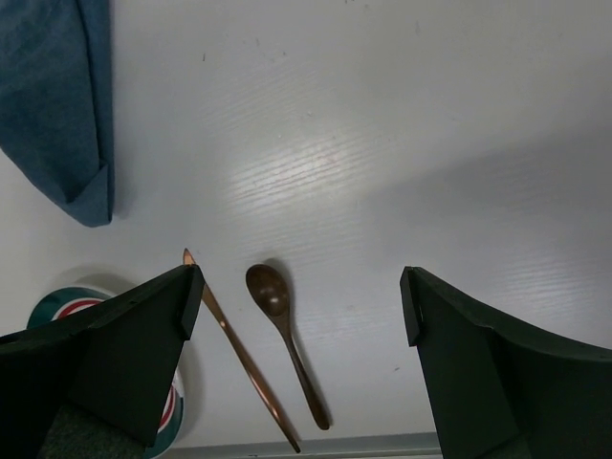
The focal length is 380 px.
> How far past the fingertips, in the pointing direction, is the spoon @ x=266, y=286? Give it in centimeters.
Only counting the approach direction, the spoon @ x=266, y=286 is forward of the fingertip plane by 7.6 cm.
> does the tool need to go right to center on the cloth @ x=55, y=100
no
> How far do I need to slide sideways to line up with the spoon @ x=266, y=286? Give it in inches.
The lateral move that lines the hand up with the spoon @ x=266, y=286 is 1.3 in left.
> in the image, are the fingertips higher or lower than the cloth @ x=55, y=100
The fingertips are lower in the image.
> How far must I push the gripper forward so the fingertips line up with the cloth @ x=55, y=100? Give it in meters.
To be level with the cloth @ x=55, y=100, the gripper must still advance 0.192 m.
